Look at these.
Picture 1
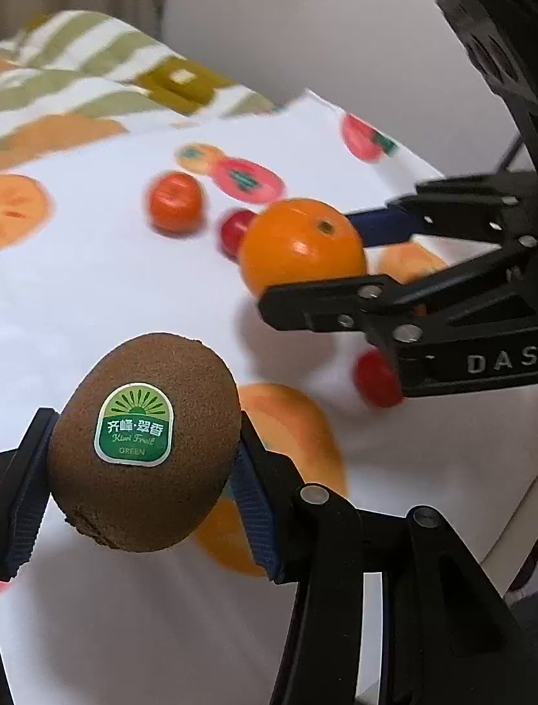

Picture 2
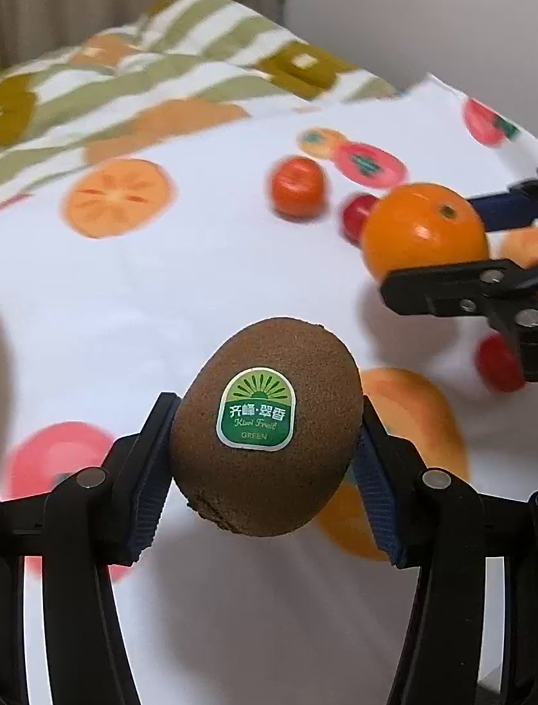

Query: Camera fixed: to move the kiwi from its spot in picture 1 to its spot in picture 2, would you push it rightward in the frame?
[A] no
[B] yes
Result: [B] yes
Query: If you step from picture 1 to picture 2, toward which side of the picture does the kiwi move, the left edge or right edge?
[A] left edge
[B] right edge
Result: [B] right edge
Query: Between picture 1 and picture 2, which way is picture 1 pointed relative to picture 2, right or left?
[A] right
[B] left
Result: [A] right
